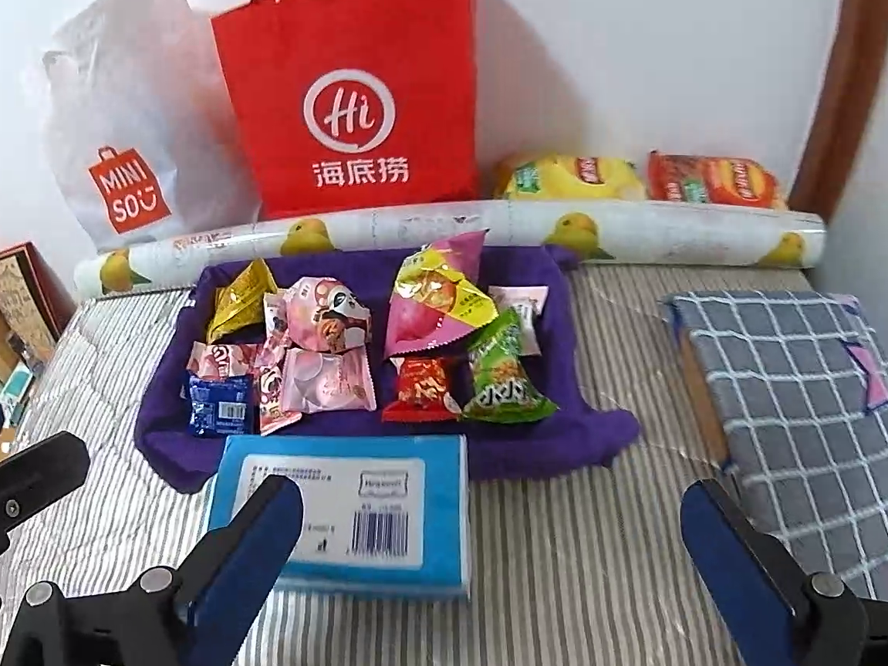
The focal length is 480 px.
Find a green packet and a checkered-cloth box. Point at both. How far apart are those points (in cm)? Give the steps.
Green packet: at (501, 374), depth ≈ 31.7 cm
Checkered-cloth box: at (814, 418), depth ≈ 31.5 cm
Offset in the image plane ≈ 25.4 cm
Depth offset = 31.7 - 31.5 = 0.2 cm
Distance = √(offset in the image plane² + depth offset²) = √(25.4² + 0.2²) = 25.4 cm
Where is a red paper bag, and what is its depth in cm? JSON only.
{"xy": [353, 93], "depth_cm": 35.5}
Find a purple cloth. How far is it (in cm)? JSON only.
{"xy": [173, 433], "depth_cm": 29.0}
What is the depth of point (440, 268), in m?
0.35
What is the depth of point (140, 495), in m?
0.29
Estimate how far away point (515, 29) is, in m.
0.42
